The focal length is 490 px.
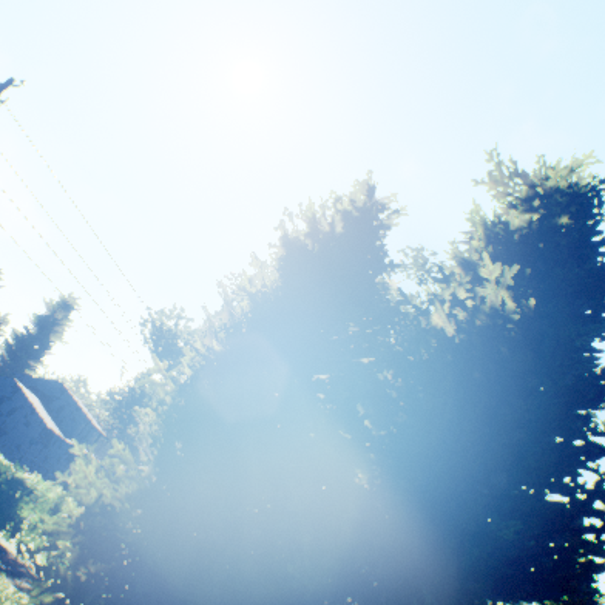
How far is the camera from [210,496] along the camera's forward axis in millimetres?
9676

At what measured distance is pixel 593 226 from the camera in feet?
33.1

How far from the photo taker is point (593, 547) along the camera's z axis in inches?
303

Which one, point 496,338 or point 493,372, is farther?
point 493,372

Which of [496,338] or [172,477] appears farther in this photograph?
[172,477]

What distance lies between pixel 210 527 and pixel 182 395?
2.85 m

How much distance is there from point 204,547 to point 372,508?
118 inches

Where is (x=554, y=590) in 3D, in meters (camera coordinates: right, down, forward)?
(3.71, 4.32, 7.81)

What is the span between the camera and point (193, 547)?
324 inches

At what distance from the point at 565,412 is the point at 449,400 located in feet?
8.56

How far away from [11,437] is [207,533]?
50.2m

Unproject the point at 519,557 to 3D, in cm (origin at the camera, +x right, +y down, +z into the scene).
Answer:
(318, 384, 775)

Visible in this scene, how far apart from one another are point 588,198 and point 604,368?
4120mm

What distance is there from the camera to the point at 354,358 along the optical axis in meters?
11.7

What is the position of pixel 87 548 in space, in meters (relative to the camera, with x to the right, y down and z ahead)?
(-3.72, 4.25, 8.01)

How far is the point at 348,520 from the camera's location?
7.26 meters

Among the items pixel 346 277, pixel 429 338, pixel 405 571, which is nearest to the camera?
pixel 405 571

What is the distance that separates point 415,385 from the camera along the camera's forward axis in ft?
32.2

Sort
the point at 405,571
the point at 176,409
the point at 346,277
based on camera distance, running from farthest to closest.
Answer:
the point at 346,277 > the point at 176,409 > the point at 405,571

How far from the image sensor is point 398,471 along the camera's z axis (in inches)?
304

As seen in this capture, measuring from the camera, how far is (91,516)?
7.65 meters

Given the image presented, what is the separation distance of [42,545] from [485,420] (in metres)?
11.5

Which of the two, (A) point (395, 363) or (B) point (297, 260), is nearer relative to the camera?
(A) point (395, 363)
